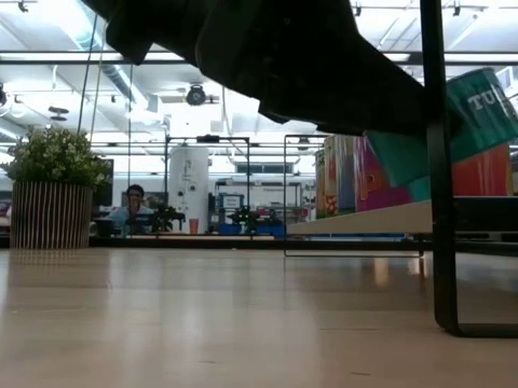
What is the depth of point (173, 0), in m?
0.210
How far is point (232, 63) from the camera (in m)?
0.126
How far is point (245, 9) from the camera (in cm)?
12.3
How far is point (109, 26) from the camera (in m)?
0.236
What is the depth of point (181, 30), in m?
0.213
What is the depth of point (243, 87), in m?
0.140
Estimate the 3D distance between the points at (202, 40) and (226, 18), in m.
0.012
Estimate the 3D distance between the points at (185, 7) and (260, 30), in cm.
10.1
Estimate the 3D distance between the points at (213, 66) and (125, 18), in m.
0.140
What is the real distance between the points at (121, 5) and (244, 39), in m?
0.151
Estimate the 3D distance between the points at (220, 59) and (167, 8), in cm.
11.1
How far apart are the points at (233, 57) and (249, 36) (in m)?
0.009
